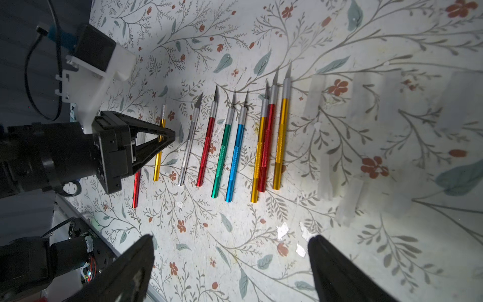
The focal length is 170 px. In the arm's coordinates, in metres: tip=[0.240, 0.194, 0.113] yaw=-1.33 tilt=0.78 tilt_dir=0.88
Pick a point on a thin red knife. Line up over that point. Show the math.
Thin red knife: at (215, 99)
Spot straight below the gripper: (283, 211)
Error right in the image ≈ -0.090 m
Error up in the image ≈ 0.134 m
Image right, in the arm's axes = (cos(yaw), sin(yaw)) = (cos(-1.33), sin(-1.33)) = (0.238, -0.971)
Image up, in the arm's axes = (-sin(yaw), cos(yaw)) = (0.971, 0.238)
Move = error right × image right + error up × image up = -0.090 × (0.238, -0.971) + 0.134 × (0.971, 0.238) = (0.109, 0.119) m
New position = tip + move = (0.240, 0.194) + (0.109, 0.119) = (0.349, 0.313) m
Length of the move = √(0.109² + 0.119²) = 0.161 m
Lined up to begin with (within 0.02 m)? 0.161 ≥ 0.02, so no
